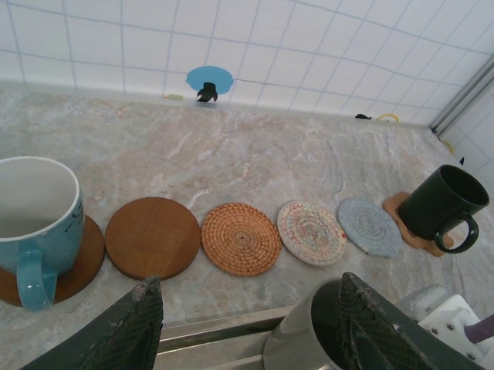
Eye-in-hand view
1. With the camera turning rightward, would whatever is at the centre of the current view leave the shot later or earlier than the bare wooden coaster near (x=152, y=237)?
later
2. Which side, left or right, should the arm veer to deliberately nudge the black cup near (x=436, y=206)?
right
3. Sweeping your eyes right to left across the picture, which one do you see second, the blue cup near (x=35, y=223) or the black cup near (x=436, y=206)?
the blue cup
